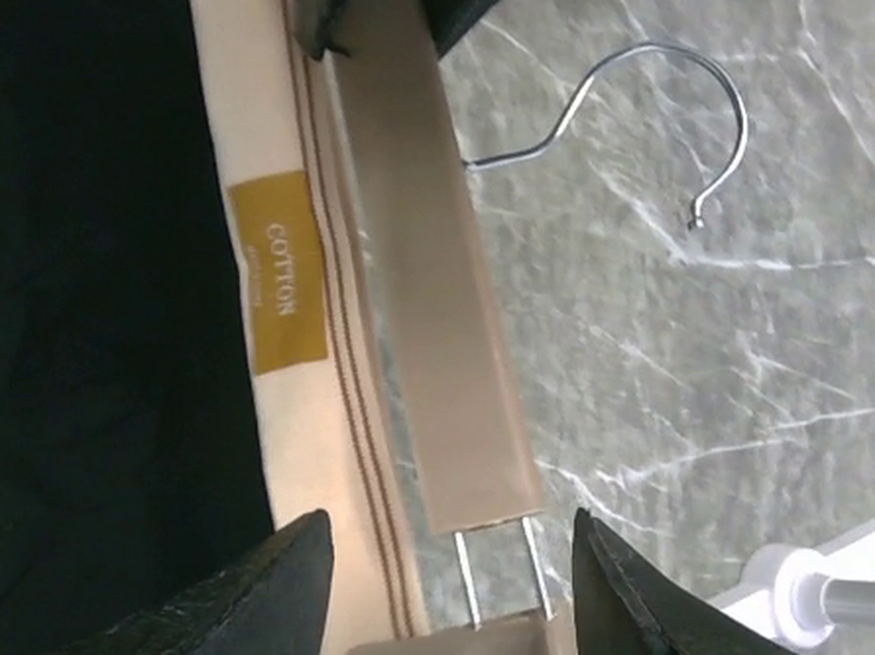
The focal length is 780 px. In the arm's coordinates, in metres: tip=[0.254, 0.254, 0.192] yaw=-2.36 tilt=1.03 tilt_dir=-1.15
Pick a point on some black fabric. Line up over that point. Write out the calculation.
Black fabric: at (42, 410)
Where the gripper would land: (346, 518)
Error right in the image ≈ -0.069 m
Error up in the image ≈ 0.034 m
Image right, in the arm's axes = (cos(yaw), sin(yaw)) = (cos(-2.36), sin(-2.36)) = (-0.710, -0.704)
Image up, in the arm's axes = (-sin(yaw), cos(yaw)) = (0.704, -0.710)
Move = error right × image right + error up × image up = -0.069 × (-0.710, -0.704) + 0.034 × (0.704, -0.710) = (0.073, 0.024) m
Goal = tip + move = (0.254, 0.254) + (0.073, 0.024) = (0.327, 0.278) m
Length of the move = √(0.073² + 0.024²) = 0.077 m
Lined up before moving (within 0.02 m)? 0.077 ≥ 0.02, so no
